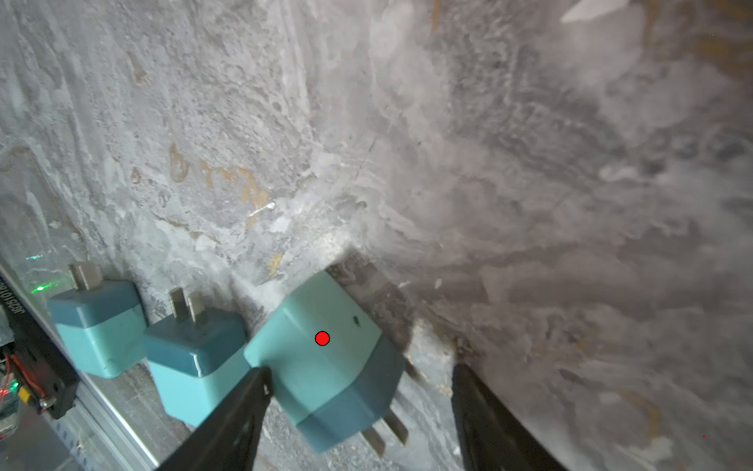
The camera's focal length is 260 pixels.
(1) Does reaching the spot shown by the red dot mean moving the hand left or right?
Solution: Left
